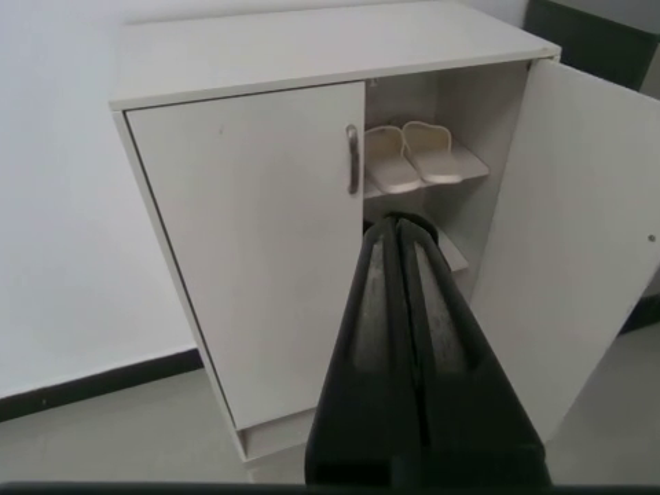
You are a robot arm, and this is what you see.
range to the beige slippers seen at (420, 156): 66.4cm
camera depth of the surface at (602, 406): 91.9cm
range to the cabinet seen at (321, 50): 48.1cm
